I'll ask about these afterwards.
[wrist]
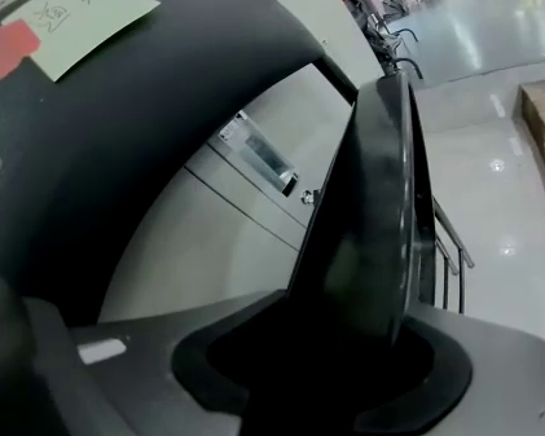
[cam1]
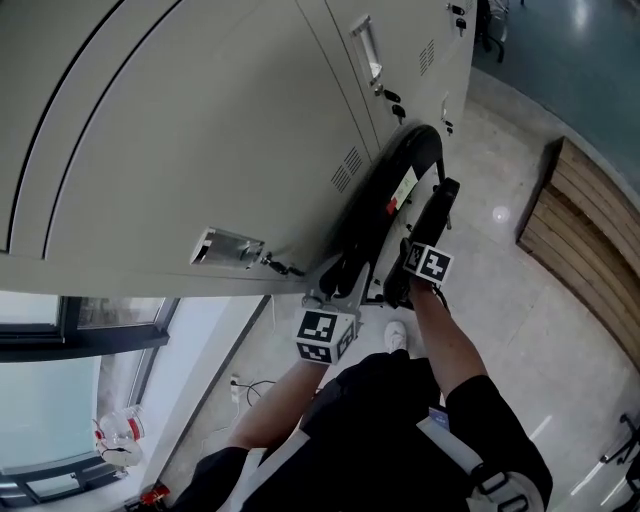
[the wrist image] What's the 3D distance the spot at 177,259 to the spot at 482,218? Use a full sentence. The segment joining the spot at 177,259 and the spot at 482,218 has a length of 36.6 inches.
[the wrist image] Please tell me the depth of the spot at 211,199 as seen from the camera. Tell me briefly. The depth of the spot at 211,199 is 7.1 inches.
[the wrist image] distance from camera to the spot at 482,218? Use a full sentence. Relative to the camera, the spot at 482,218 sits at a depth of 19.0 inches.
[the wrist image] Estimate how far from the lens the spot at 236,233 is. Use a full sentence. In camera coordinates, the spot at 236,233 has a depth of 7.6 inches.
